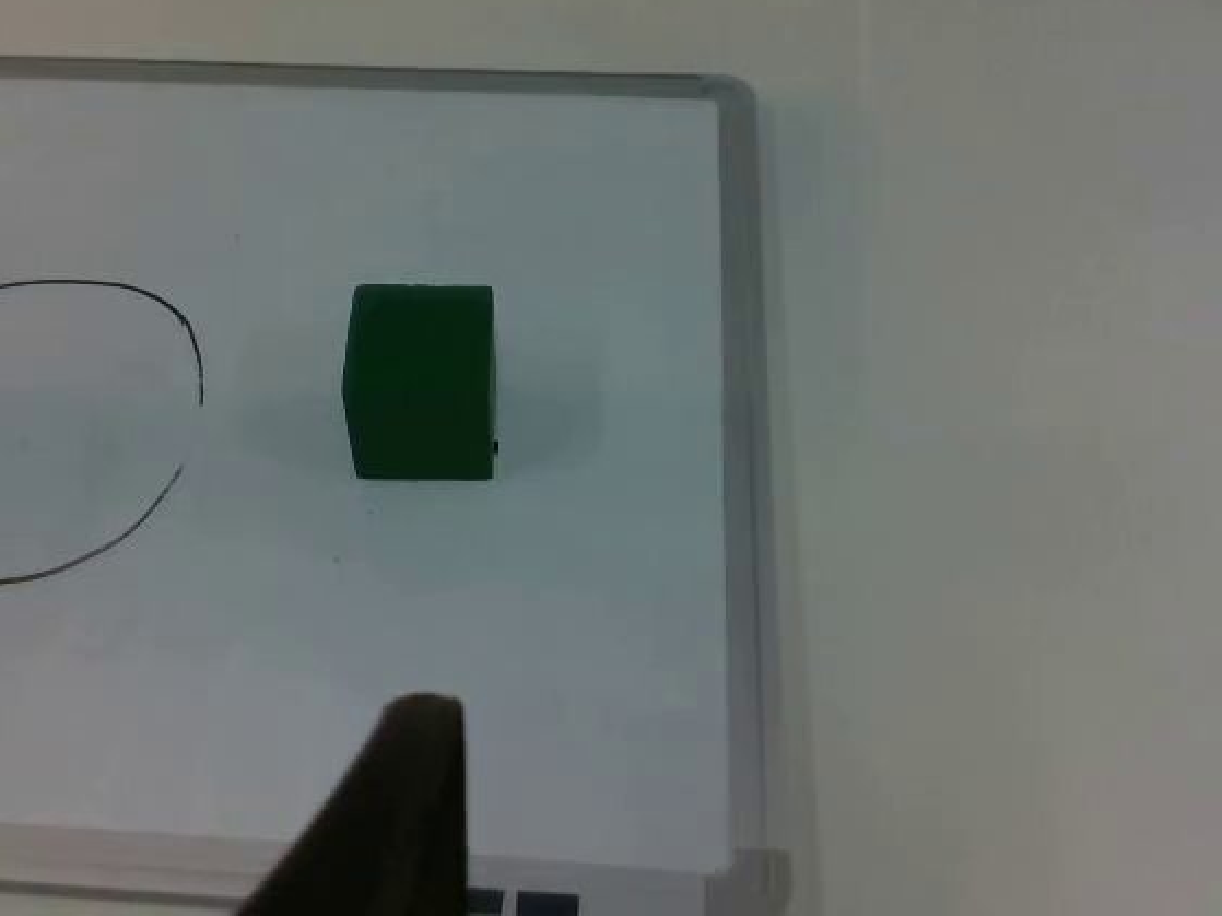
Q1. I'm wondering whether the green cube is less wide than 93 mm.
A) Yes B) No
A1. A

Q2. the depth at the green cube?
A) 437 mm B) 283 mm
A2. A

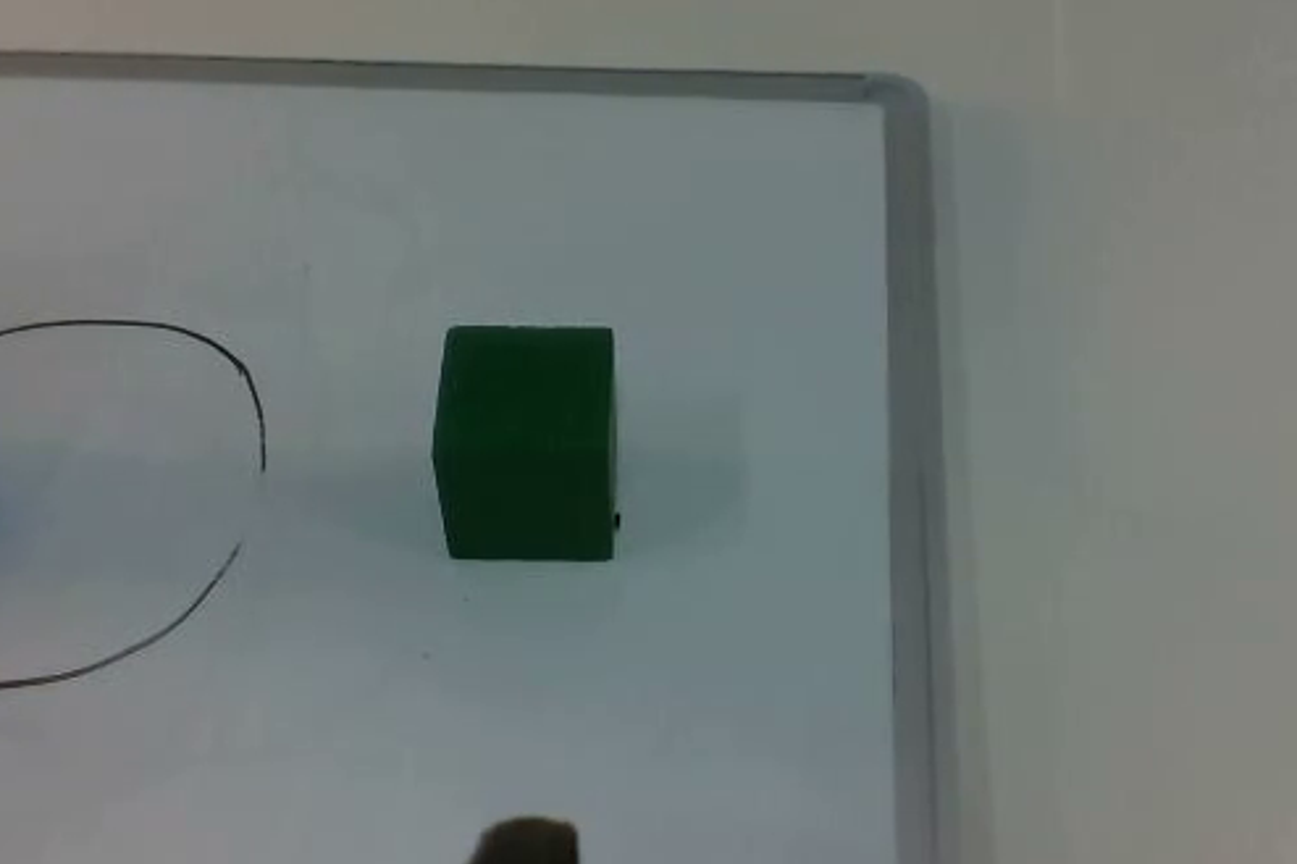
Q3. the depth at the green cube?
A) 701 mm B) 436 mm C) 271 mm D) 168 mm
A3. B

